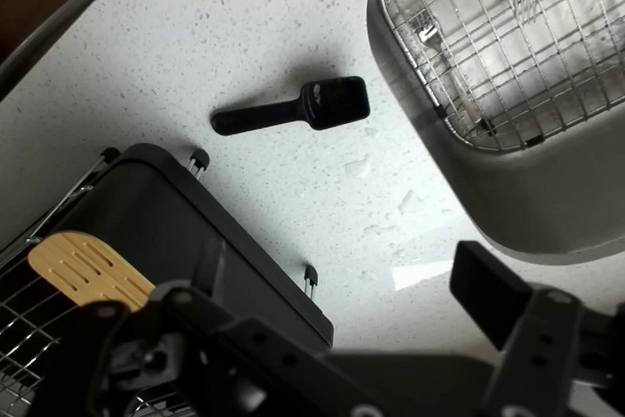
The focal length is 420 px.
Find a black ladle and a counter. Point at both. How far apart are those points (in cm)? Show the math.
Black ladle: pixel (290, 110), depth ~ 38.2 cm
Counter: pixel (289, 191), depth ~ 45.1 cm
Gap in the image plane ~ 7.0 cm
Depth gap = 45.1 - 38.2 = 6.9 cm
Distance = sqrt(gap in the image plane**2 + depth gap**2) = sqrt(7.0**2 + 6.9**2) = 9.8 cm
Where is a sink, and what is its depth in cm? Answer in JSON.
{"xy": [538, 202], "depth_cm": 56.1}
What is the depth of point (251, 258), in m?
0.382
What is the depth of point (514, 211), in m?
0.561
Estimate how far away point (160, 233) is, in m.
0.306
